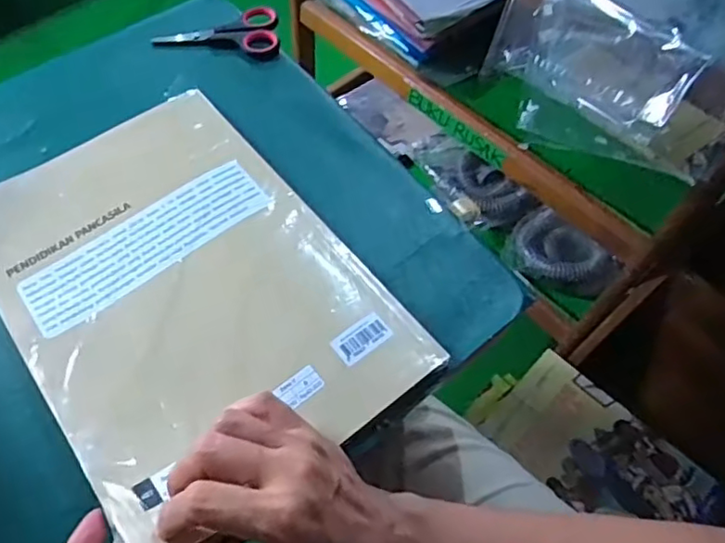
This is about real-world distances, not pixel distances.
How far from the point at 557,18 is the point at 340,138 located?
13.45 inches

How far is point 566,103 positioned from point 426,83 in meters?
0.301

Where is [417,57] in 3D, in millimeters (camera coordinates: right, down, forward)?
(85, -334, 952)

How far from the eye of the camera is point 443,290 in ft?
1.381

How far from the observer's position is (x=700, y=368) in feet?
2.898

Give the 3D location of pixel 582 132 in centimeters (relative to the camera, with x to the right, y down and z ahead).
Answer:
(24.3, -15.5, 69.5)

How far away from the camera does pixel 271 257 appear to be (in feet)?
1.353

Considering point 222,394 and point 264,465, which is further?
point 222,394

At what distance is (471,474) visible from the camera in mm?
520

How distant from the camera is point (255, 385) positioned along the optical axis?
0.370 m

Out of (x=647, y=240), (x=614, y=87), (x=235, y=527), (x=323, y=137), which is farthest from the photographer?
(x=647, y=240)

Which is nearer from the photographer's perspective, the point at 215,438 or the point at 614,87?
the point at 215,438

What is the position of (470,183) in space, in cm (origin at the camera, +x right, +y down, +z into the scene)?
(19.9, -16.6, 115.6)

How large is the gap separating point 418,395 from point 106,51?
391mm

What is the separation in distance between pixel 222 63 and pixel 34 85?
0.156 metres

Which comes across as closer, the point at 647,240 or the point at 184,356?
the point at 184,356

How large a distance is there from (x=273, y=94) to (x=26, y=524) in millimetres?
358

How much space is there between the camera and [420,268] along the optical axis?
43.1 cm

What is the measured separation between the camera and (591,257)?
1.081 metres

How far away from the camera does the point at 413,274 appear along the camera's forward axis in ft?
1.405

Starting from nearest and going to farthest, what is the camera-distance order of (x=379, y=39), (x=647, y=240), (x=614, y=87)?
(x=614, y=87)
(x=647, y=240)
(x=379, y=39)

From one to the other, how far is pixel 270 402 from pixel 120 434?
0.291 ft

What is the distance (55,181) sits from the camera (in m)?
0.427
